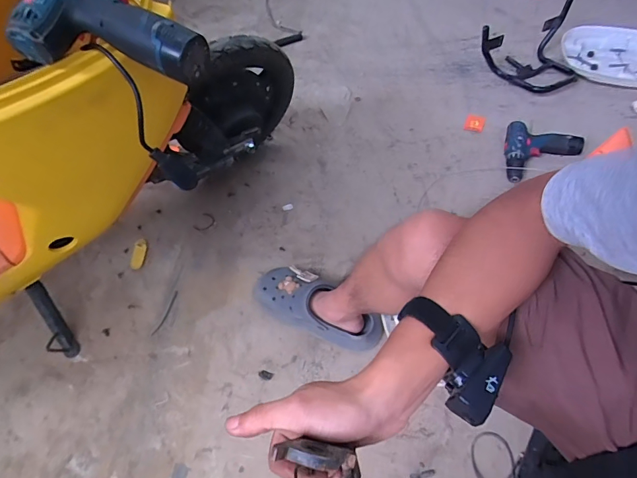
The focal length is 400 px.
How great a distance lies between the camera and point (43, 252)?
706 millimetres

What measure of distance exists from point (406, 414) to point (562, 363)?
0.176 m

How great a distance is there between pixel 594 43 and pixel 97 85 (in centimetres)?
153.2

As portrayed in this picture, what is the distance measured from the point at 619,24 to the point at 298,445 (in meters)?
1.819

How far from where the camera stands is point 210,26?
150.7cm

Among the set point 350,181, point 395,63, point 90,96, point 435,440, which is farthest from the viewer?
point 395,63

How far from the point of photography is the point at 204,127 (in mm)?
741

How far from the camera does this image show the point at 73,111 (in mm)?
488

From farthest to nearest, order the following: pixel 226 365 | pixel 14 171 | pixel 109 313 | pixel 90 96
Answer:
pixel 109 313, pixel 226 365, pixel 14 171, pixel 90 96

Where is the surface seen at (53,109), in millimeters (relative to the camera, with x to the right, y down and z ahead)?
(-302, -148, 474)

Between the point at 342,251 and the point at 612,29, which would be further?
the point at 612,29

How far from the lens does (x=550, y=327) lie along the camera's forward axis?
36.6cm

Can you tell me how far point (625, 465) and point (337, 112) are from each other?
1.055m

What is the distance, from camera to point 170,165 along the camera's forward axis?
1.754 feet

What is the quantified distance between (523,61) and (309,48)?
2.396 feet

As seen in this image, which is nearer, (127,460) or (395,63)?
(127,460)

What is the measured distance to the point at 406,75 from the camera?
1.270 metres

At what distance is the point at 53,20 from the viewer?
1.344ft

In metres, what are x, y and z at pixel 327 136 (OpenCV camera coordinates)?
(0.031, -0.293, 1.141)

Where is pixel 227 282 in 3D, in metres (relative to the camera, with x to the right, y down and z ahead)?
(-0.198, 0.097, 0.891)

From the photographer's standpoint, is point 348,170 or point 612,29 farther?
point 612,29

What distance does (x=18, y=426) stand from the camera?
0.765 metres

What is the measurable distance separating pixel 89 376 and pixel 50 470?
0.520 feet
